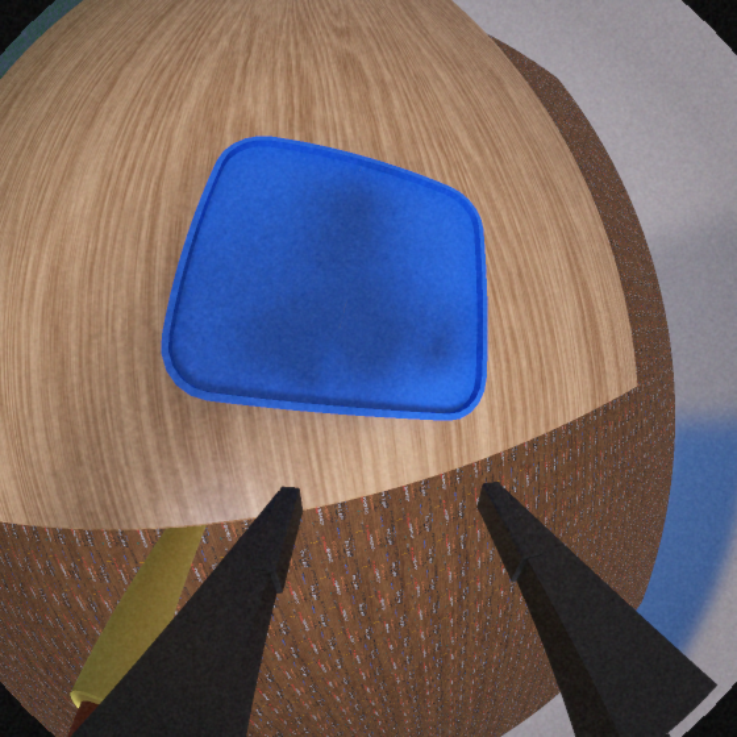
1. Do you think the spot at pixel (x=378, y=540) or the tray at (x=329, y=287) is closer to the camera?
The tray at (x=329, y=287)
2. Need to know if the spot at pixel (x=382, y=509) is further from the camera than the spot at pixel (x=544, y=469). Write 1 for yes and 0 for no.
0
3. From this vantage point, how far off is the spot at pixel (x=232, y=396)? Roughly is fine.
16 centimeters
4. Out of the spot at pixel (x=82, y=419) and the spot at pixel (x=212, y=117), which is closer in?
The spot at pixel (x=82, y=419)
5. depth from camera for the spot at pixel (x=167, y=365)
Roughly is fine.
15 centimeters
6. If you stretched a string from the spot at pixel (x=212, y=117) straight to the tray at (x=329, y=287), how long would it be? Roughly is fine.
20 centimeters
